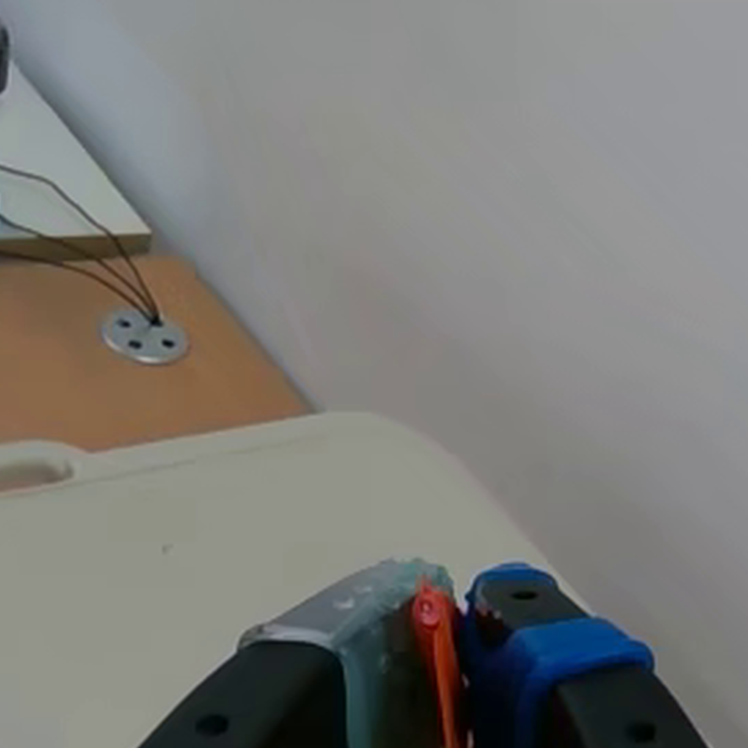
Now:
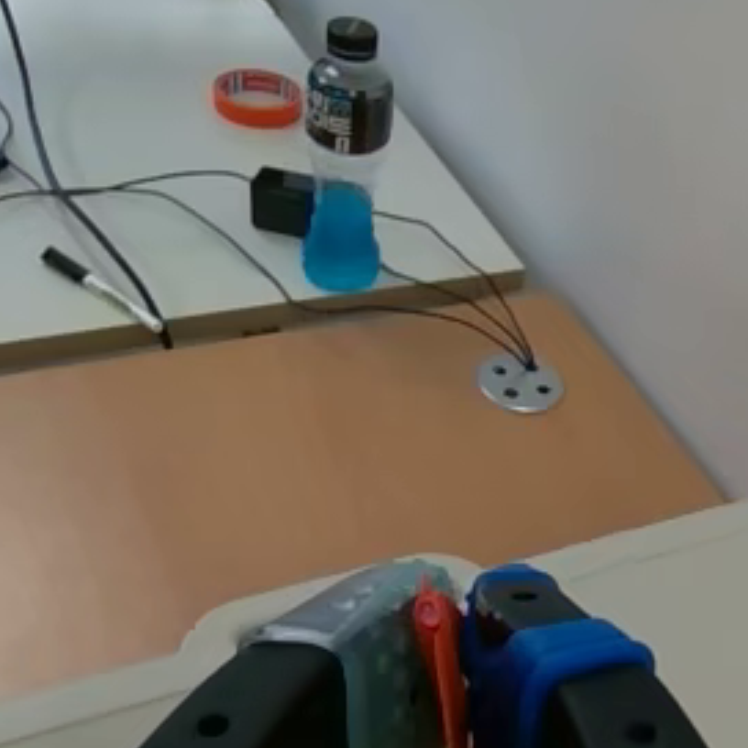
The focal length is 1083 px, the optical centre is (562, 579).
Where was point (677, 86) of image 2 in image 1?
[290, 67]
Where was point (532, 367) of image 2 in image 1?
[157, 322]
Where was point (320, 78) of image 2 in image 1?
out of view
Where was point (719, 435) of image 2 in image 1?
[334, 389]
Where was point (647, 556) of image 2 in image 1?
[243, 451]
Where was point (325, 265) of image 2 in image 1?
out of view
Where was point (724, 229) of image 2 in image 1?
[334, 199]
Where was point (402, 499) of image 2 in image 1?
[19, 434]
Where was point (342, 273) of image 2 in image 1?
out of view
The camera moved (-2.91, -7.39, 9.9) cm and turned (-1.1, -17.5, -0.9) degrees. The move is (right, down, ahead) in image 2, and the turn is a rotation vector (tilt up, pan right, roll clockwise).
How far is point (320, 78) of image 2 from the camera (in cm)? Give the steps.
Match in image 1: out of view, so can't triangulate
Depth by eye ~ 83.0 cm
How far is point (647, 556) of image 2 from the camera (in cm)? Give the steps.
Match in image 1: (243, 451)
Lens distortion: small
Without the rotation = (243, 451) rotated by (1.1, 17.5, 0.9) degrees = (584, 433)
Disparity in y = 433 - 556 = -123 px
Pixels from centre = 433 - 579 = -146 px
Depth = (focal length * move down - pixels from centre * move ahead) / disparity = (1083 * (-7.39) - (-146) * 9.9) / (-123) = (-8003.37 - (-1445.4)) / (-123) = -6557.97 / (-123) = 53.3 cm
